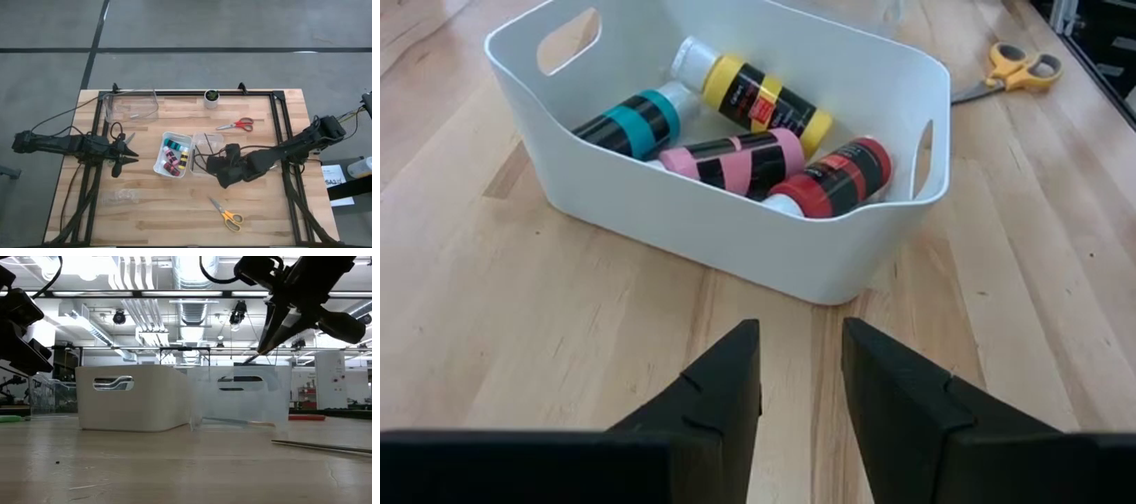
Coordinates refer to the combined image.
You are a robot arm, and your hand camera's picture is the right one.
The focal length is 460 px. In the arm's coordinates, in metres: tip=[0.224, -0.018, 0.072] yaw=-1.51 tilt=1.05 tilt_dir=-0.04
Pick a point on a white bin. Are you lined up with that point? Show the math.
White bin: at (731, 230)
Spot straight below the gripper: (748, 448)
Offset right in the picture ≈ -0.016 m
Offset up in the picture ≈ 0.079 m
Picture right, in the arm's axes = (cos(yaw), sin(yaw)) = (cos(-1.51), sin(-1.51)) = (0.061, -0.998)
Picture up, in the arm's axes = (-sin(yaw), cos(yaw)) = (0.998, 0.061)
Move = offset right * picture right + offset up * picture up = -0.016 * (0.061, -0.998) + 0.079 * (0.998, 0.061) = (0.078, 0.021) m
Goal = tip + move = (0.224, -0.018) + (0.078, 0.021) = (0.302, 0.003) m
Length of the move = sqrt(0.078^2 + 0.021^2) = 0.081 m
Lined up (within 0.02 m)? 0.081 >= 0.02, so no
